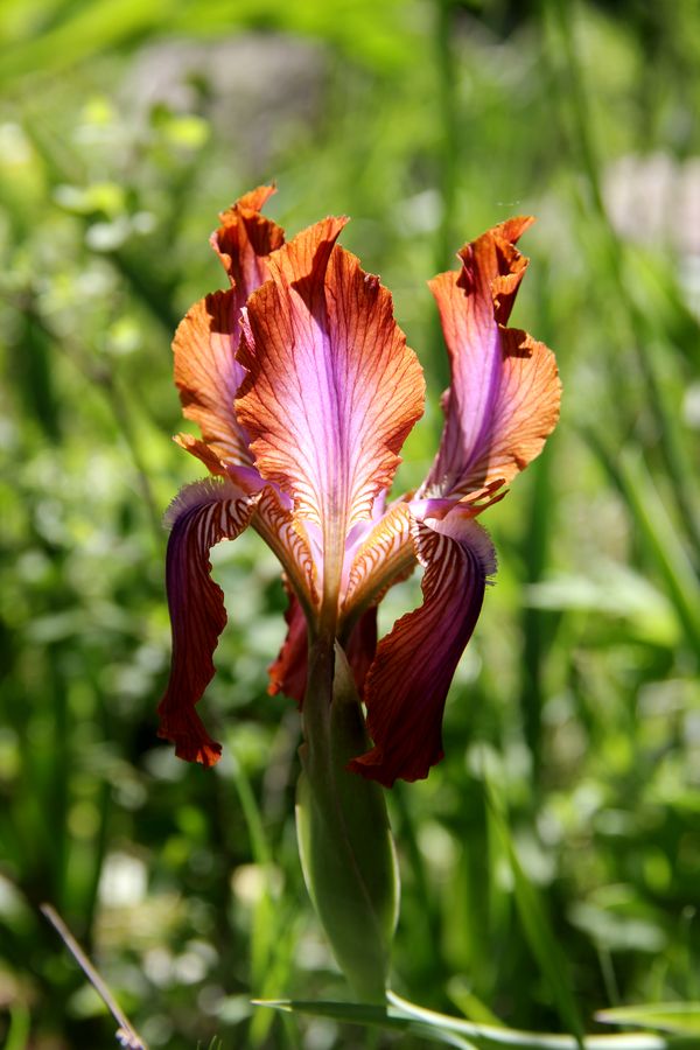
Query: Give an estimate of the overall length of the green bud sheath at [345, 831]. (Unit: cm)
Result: 5.0
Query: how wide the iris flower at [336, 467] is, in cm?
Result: 4.9
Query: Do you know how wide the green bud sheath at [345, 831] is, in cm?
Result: 1.3
